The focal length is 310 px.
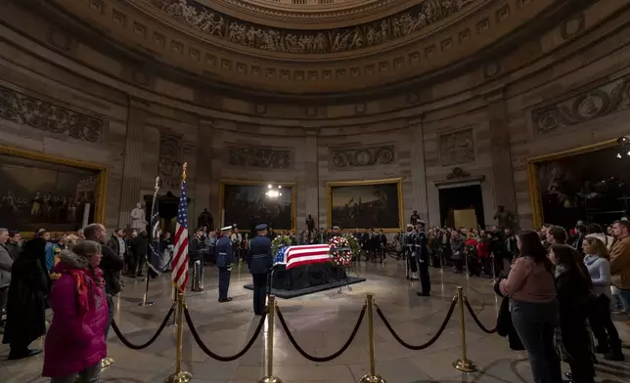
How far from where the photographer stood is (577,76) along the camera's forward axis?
12.3 m

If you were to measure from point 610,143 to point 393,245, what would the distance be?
34.1 feet

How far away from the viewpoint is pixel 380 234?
54.1ft

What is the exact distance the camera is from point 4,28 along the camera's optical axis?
11.2 metres

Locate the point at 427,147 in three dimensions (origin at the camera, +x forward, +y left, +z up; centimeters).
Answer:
(1848, -670, 264)

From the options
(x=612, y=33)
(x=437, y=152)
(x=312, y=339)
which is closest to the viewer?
(x=312, y=339)

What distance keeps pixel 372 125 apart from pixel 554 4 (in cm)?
1034

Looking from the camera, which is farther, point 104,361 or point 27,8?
point 27,8

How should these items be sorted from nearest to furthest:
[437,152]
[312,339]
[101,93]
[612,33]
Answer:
[312,339] → [612,33] → [101,93] → [437,152]

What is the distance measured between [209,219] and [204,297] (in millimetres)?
9095

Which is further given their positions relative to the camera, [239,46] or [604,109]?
[239,46]

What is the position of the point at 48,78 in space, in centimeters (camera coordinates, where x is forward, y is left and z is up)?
(1249, 1068, 453)

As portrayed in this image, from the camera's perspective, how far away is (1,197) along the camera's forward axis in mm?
10680

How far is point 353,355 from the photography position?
4.68 m

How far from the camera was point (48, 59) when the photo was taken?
12383 mm

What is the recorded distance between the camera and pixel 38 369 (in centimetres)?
422

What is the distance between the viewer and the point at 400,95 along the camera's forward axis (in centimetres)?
1981

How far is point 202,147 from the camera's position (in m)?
18.3

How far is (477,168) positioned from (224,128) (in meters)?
14.8

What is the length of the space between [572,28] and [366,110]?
35.5 feet

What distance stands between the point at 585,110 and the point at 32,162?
69.4 feet

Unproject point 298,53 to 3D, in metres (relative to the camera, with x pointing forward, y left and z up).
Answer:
(21.28, 1.10, 9.45)

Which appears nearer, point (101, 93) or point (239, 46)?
point (101, 93)
